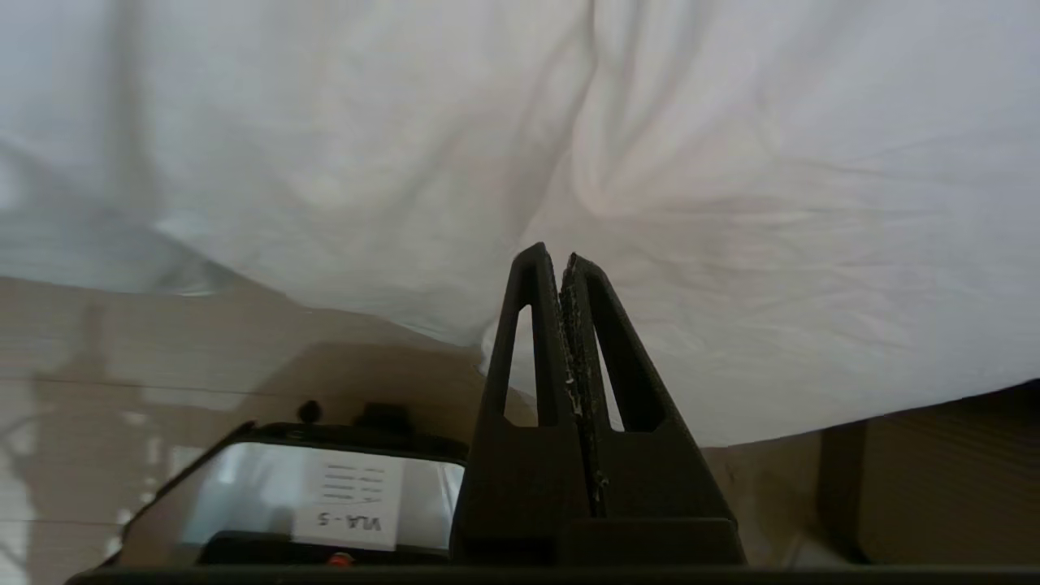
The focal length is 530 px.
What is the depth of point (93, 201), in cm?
26.8
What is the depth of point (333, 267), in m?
0.320
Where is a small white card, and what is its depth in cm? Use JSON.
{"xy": [348, 514], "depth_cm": 52.4}
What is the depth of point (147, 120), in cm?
23.0
